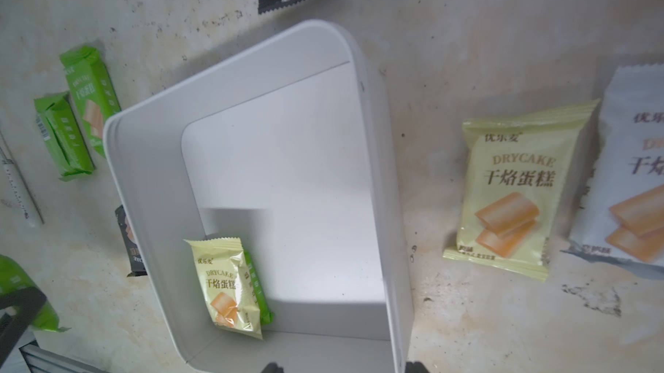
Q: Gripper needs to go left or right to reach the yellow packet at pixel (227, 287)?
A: left
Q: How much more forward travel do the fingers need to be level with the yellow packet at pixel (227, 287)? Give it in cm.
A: roughly 9.0 cm
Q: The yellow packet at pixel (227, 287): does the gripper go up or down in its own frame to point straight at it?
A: down
